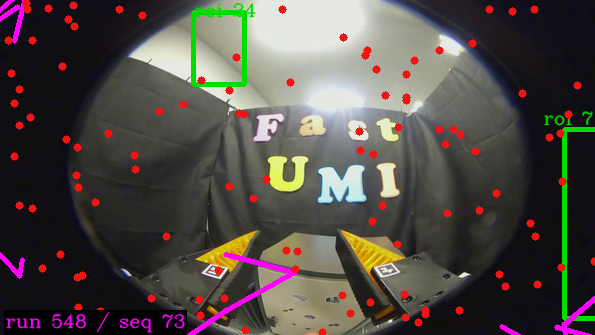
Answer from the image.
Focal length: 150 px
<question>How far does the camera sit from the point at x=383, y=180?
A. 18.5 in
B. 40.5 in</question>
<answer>B.</answer>
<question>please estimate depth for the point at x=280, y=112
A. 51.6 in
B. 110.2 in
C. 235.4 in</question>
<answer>A.</answer>
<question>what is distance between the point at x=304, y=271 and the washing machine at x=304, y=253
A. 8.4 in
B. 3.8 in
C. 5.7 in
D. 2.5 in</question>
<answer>B.</answer>
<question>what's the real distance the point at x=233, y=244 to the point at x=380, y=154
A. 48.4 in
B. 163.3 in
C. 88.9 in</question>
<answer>A.</answer>
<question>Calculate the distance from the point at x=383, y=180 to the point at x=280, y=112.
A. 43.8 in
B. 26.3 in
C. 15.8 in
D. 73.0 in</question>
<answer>A.</answer>
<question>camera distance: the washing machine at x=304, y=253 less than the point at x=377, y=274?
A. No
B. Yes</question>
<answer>A.</answer>
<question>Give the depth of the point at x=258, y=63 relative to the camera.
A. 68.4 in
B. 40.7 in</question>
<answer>A.</answer>
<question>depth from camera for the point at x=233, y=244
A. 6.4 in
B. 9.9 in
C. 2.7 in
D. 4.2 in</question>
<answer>D.</answer>
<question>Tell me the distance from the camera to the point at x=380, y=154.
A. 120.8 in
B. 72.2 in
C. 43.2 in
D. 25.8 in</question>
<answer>C.</answer>
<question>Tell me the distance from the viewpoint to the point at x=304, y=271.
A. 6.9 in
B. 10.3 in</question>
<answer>B.</answer>
